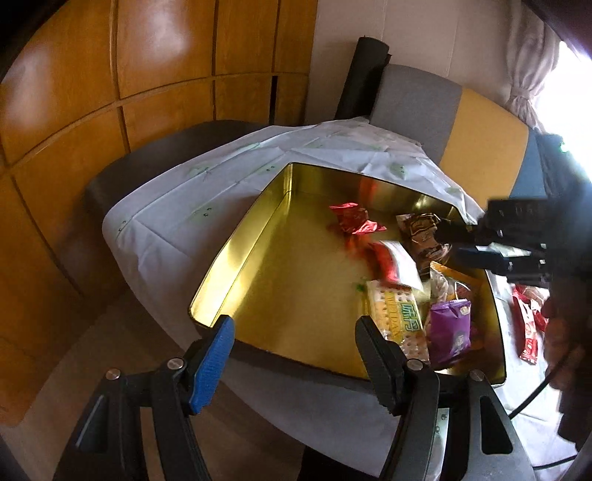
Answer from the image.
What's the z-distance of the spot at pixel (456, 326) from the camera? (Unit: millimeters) 150 millimeters
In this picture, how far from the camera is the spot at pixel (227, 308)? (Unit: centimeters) 20.5 centimeters
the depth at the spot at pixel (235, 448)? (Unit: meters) 0.480 meters
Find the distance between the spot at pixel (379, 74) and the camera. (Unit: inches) 30.7 inches
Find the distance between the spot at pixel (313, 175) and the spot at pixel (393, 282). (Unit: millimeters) 203 millimeters
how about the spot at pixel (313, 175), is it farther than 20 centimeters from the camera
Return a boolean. True
